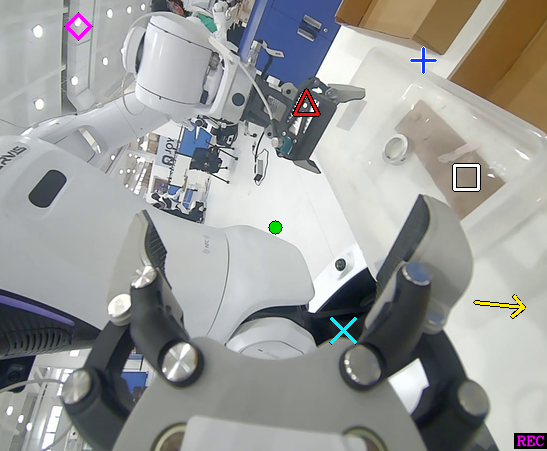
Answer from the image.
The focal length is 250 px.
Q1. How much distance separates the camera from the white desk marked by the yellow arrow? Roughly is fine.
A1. Roughly 24 cm.

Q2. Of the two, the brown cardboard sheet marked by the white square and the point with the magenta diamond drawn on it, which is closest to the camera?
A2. I'd say the brown cardboard sheet marked by the white square.

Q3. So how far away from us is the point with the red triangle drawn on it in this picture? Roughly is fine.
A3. The point with the red triangle drawn on it sits about 22 cm away.

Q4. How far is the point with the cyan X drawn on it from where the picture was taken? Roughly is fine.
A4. 87 cm, roughly.

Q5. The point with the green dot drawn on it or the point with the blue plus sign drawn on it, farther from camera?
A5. The point with the green dot drawn on it is the more distant one.

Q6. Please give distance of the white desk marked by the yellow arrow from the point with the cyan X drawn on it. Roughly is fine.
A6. ~69 cm

